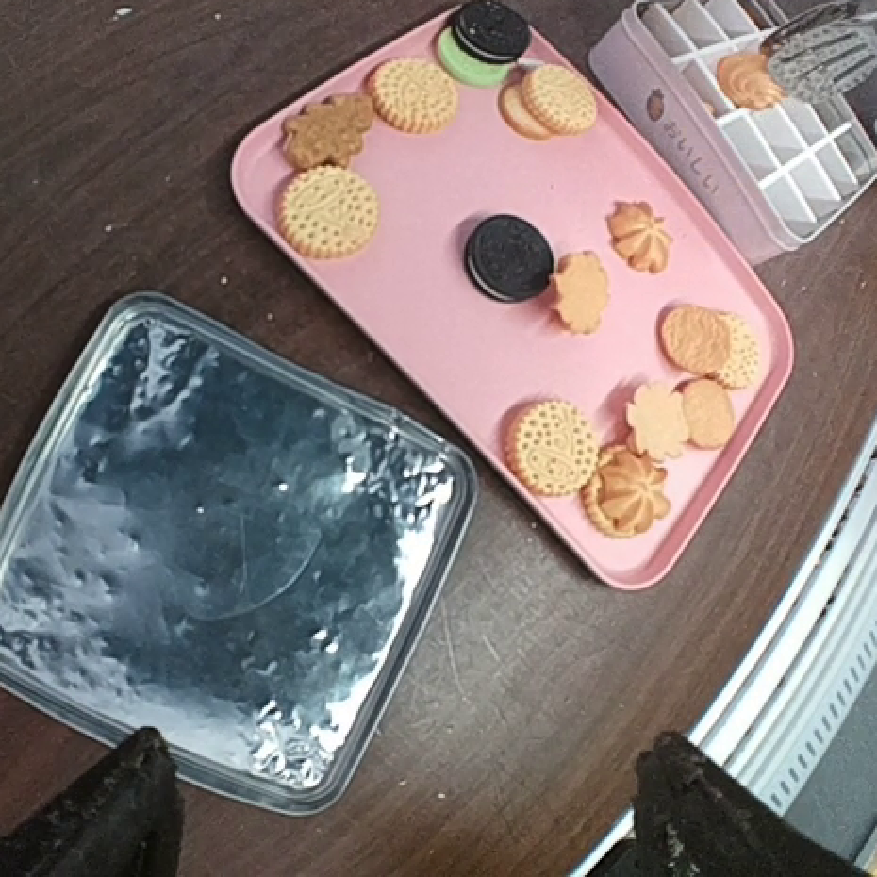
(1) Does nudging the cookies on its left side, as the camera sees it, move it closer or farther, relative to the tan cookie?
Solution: Closer
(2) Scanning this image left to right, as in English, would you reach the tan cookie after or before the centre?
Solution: After
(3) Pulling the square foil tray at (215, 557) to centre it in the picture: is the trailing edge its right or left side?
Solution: Left
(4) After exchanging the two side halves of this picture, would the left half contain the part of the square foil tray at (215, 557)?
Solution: No
